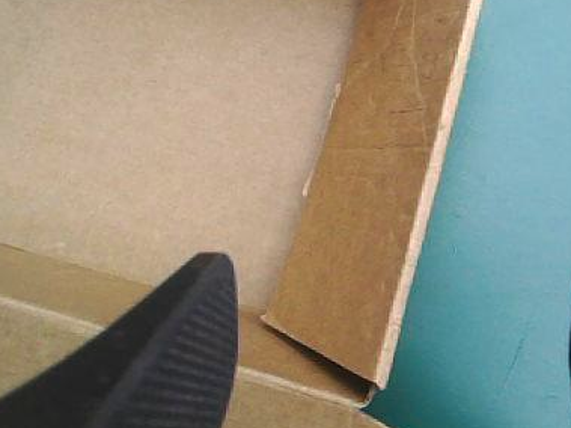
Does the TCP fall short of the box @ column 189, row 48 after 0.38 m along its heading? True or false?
False.
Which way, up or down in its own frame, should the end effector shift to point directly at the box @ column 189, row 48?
Down.
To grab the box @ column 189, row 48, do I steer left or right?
Left.
